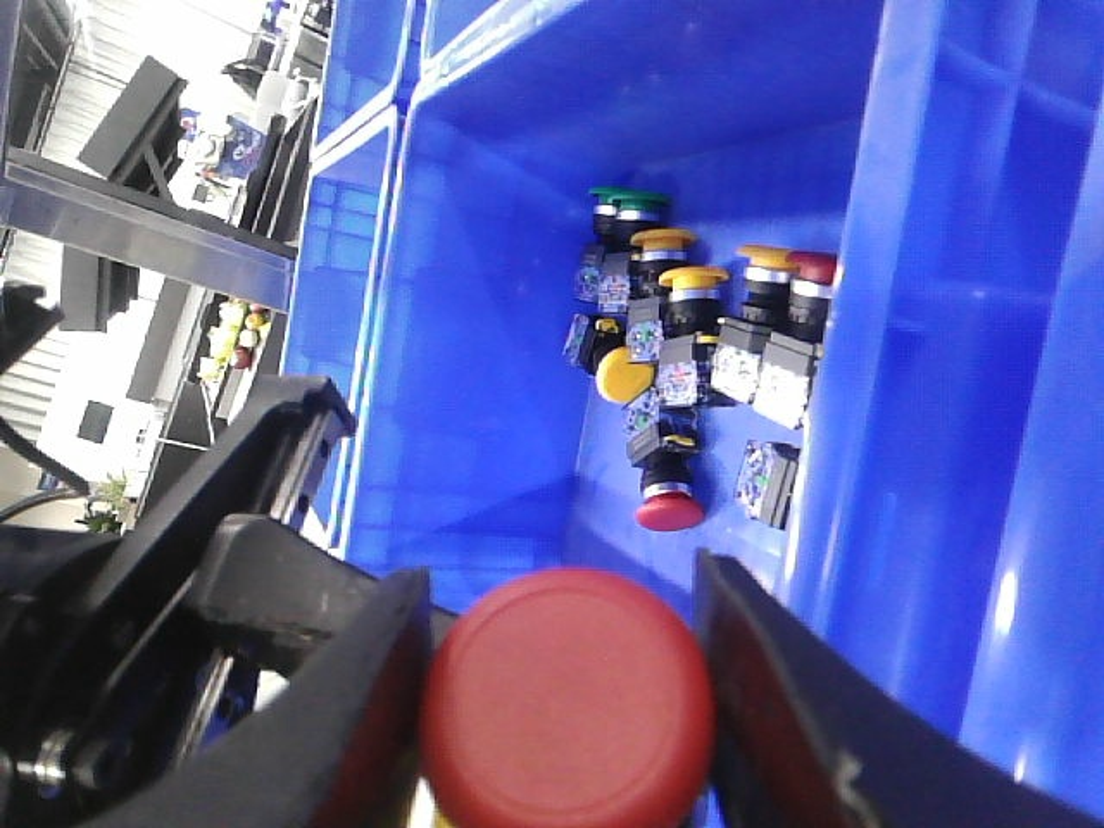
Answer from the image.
Tell me the width of the yellow cap seen at <623, 380> in the real world.
[A] 0.03 m
[B] 0.07 m
[C] 0.02 m
[D] 0.14 m
Answer: [A] 0.03 m
Depth to the yellow cap seen at <623, 380>, please.
[A] 1.79 m
[B] 0.52 m
[C] 1.19 m
[D] 0.79 m
Answer: [B] 0.52 m
